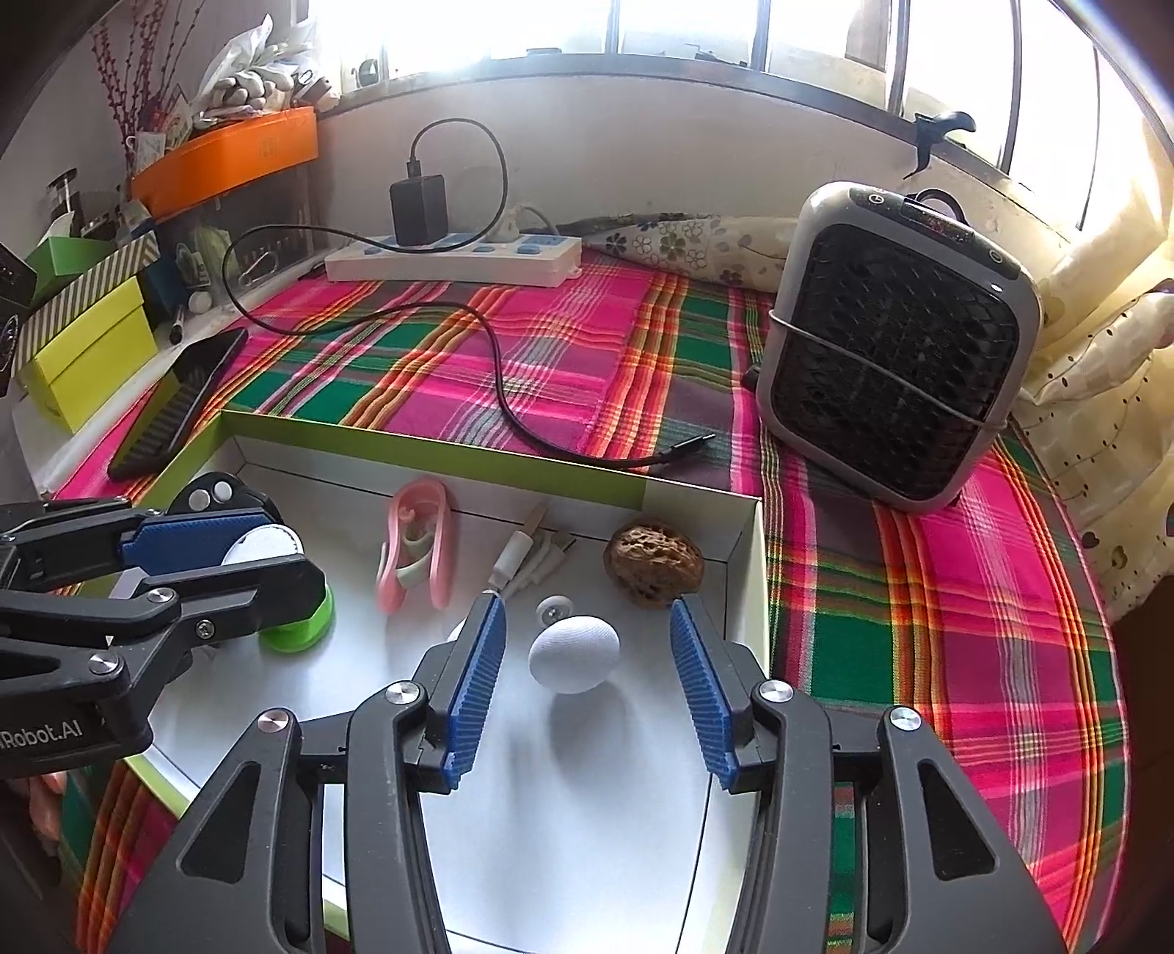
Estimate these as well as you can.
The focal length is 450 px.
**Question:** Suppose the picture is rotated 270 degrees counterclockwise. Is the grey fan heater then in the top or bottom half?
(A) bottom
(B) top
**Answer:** A

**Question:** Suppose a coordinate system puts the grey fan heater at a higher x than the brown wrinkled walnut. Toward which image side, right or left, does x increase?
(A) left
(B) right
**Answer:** B

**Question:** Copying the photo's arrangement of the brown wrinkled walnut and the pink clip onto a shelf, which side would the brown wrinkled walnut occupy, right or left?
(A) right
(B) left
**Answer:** A

